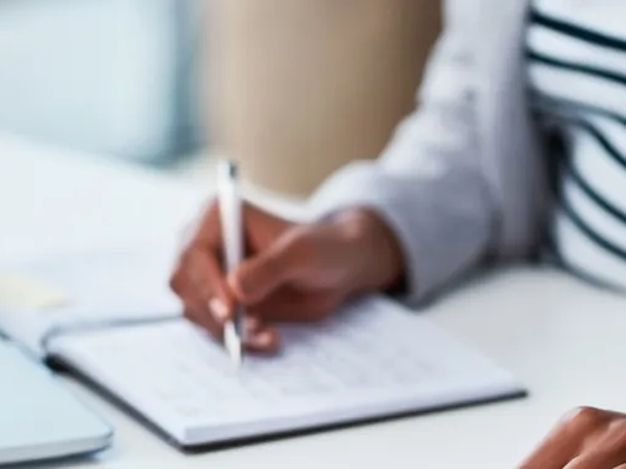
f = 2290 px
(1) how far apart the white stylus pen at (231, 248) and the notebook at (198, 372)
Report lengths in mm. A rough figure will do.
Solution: 91
